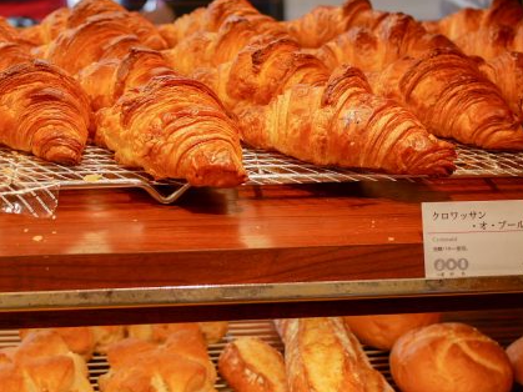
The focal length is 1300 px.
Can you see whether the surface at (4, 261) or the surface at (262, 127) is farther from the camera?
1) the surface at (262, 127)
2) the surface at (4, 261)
1
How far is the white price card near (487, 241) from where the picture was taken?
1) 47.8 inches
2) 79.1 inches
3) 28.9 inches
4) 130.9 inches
3
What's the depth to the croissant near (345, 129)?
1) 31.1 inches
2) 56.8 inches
1
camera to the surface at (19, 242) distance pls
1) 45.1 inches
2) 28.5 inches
2
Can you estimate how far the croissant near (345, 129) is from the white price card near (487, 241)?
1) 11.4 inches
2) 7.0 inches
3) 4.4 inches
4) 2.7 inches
3
